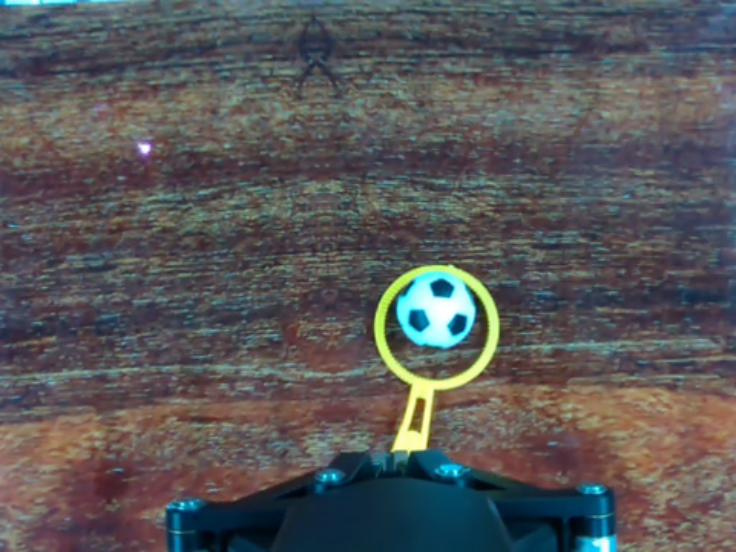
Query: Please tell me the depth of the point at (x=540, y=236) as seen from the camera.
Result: It's 32.7 cm away.
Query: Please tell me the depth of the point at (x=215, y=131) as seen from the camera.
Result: It's 33.0 cm away.
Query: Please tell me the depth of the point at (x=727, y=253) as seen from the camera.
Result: It's 32.6 cm away.
